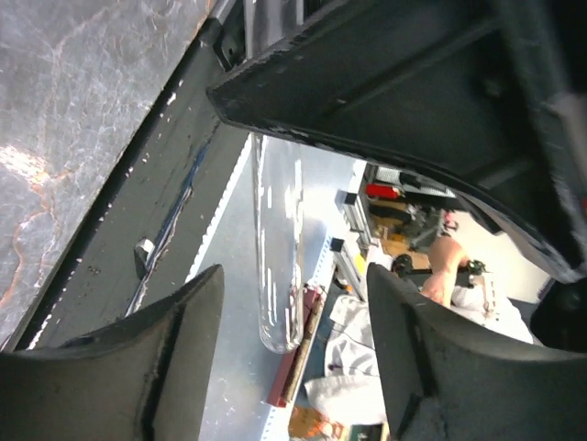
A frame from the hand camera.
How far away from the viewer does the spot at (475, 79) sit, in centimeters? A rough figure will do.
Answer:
Roughly 10 centimeters.
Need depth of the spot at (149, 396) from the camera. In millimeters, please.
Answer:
Depth: 74 millimeters.
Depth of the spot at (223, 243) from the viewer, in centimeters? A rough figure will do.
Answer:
Roughly 41 centimeters from the viewpoint.
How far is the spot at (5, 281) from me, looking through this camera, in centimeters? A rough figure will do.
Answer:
21 centimeters, roughly.
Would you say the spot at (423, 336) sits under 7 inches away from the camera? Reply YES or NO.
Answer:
YES.
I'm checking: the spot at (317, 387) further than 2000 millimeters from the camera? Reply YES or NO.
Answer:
NO.
